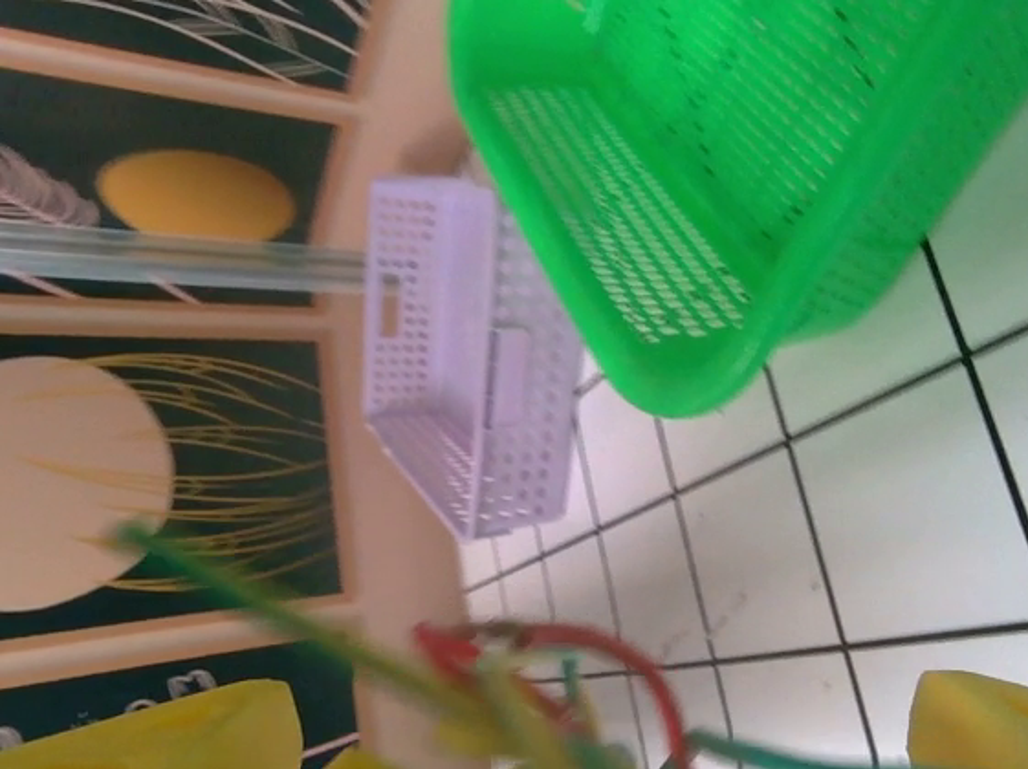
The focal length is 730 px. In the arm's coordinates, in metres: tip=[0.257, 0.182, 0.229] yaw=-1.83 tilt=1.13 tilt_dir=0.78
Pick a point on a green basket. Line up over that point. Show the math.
Green basket: at (722, 173)
Going straight down, the gripper lands: right of the picture
Error right in the picture ≈ -0.219 m
Error up in the picture ≈ 0.182 m
Picture right, in the arm's axes = (cos(yaw), sin(yaw)) = (cos(-1.83), sin(-1.83)) = (-0.256, -0.967)
Picture up, in the arm's axes = (-sin(yaw), cos(yaw)) = (0.967, -0.256)
Move = error right × picture right + error up × picture up = -0.219 × (-0.256, -0.967) + 0.182 × (0.967, -0.256) = (0.232, 0.165) m
New position = tip + move = (0.257, 0.182) + (0.232, 0.165) = (0.489, 0.347) m
Distance to move = √(0.232² + 0.165²) = 0.285 m
Lined up to begin with (within 0.02 m)? 0.285 ≥ 0.02, so no
